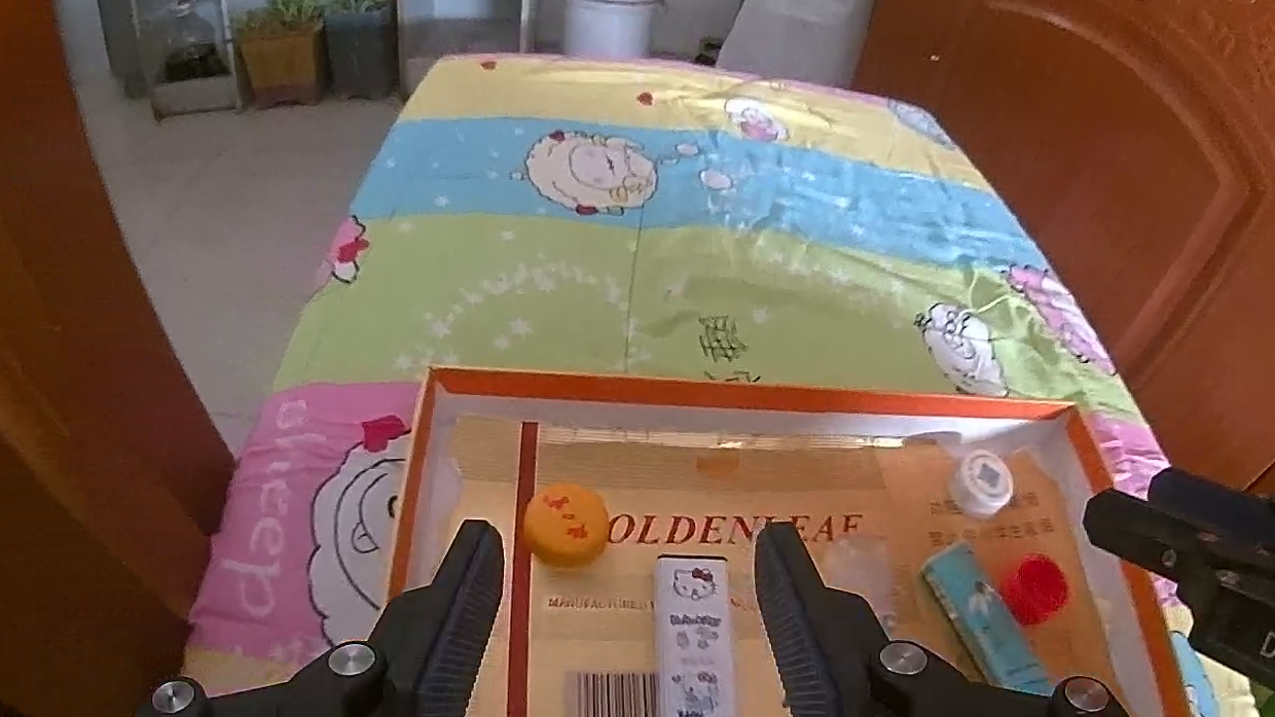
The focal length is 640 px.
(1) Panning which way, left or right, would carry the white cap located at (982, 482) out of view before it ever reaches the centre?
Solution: Left
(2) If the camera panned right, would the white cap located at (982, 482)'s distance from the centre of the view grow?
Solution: No
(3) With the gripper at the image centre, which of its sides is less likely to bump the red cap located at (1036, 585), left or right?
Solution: Left
